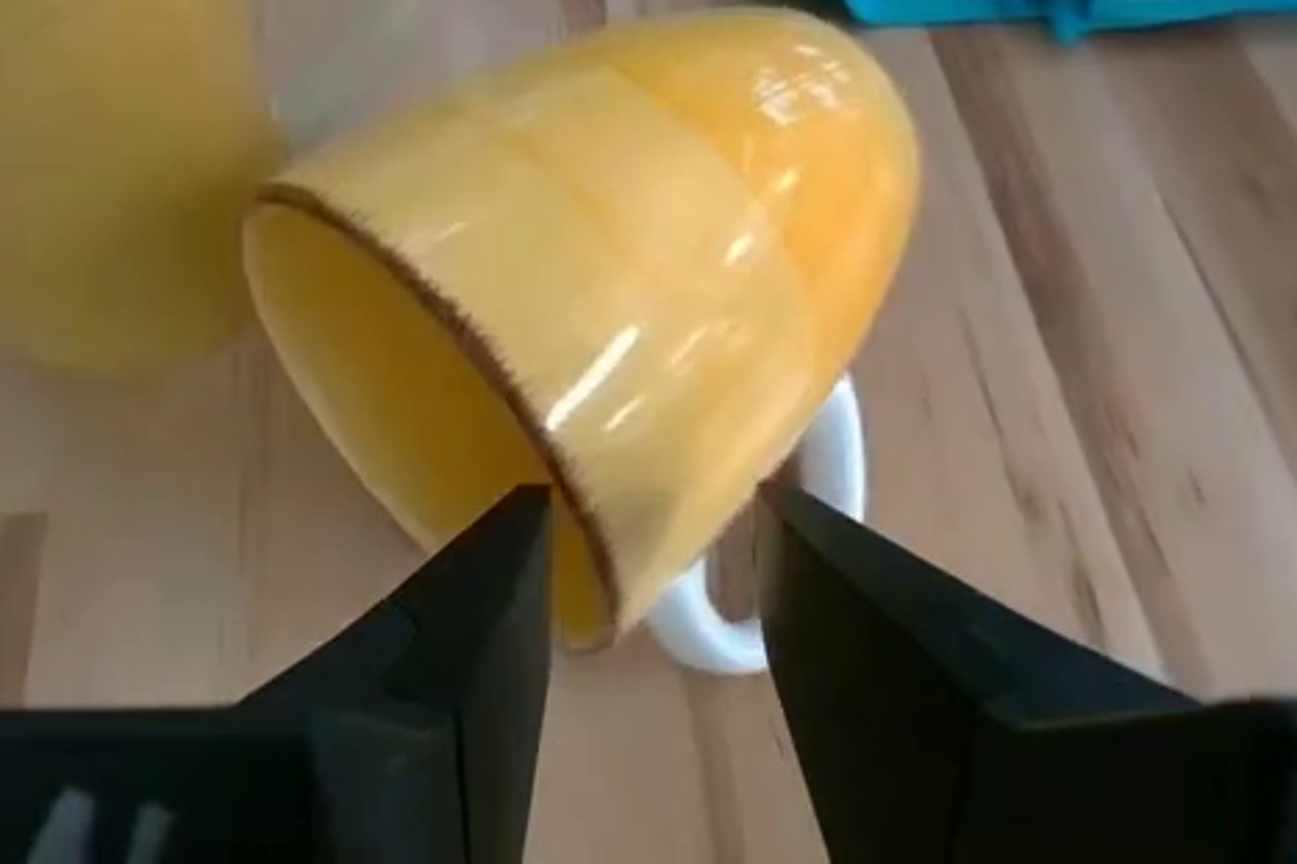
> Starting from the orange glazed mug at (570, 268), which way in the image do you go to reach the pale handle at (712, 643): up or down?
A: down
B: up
A: down
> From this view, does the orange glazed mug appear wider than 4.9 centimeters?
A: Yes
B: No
A: Yes
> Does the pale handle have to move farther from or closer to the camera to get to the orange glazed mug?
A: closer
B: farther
A: closer
